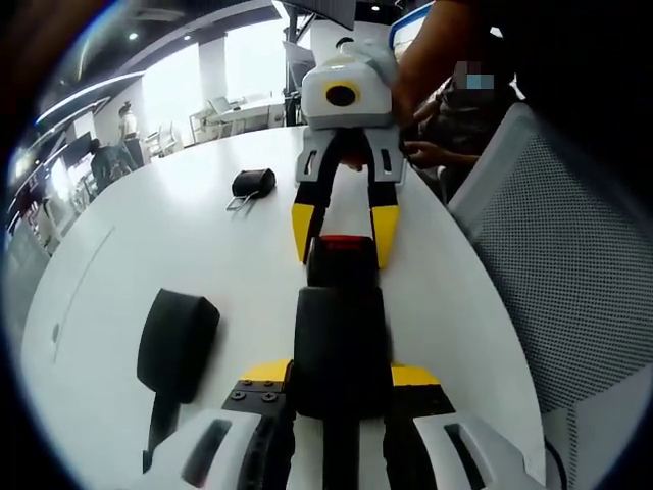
point (482, 414) distance to camera: 9 cm.
point (478, 205) distance to camera: 22 cm.
point (454, 419) distance to camera: 5 cm.
point (413, 338) distance to camera: 14 cm.
